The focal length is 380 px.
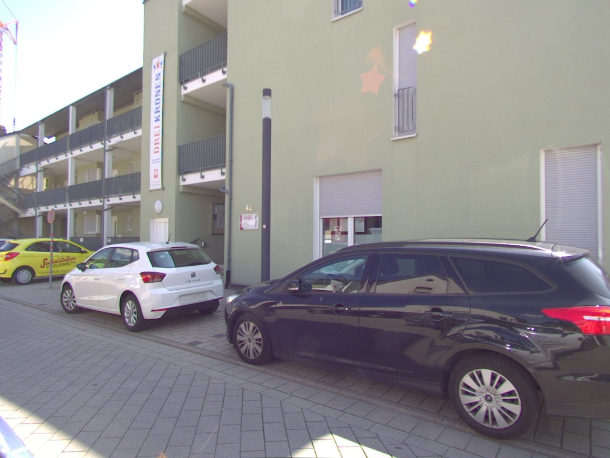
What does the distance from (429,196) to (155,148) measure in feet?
32.5

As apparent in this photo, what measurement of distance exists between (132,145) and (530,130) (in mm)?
18317

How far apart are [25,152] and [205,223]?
25.4 m

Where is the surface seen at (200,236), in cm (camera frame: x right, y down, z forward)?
(-374, 26, 1344)

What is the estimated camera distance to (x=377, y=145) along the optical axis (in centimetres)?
825

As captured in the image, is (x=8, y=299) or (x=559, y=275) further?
(x=8, y=299)

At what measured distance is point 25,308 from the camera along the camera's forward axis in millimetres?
8539

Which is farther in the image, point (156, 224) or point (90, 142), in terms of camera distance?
point (90, 142)

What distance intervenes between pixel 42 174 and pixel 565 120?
2984cm

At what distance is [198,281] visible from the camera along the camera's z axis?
6.51 metres

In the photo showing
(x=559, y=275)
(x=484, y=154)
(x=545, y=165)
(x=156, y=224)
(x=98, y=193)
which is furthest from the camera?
(x=98, y=193)

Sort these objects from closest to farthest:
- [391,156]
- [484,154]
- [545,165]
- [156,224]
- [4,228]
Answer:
[545,165] → [484,154] → [391,156] → [156,224] → [4,228]

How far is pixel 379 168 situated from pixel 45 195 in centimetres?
2517

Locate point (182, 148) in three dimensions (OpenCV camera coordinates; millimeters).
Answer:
(-4179, -2677, 12855)

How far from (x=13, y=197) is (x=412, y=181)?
32.7 meters

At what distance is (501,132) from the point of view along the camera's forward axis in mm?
6830

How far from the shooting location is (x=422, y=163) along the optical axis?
25.1ft

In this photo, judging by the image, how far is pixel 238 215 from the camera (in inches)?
424

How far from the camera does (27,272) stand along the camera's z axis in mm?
12391

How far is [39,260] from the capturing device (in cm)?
1273

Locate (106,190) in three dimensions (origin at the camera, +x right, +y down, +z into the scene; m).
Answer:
(-10.44, -1.99, 19.60)

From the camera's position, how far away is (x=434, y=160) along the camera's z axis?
296 inches

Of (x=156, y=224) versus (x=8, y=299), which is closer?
(x=8, y=299)
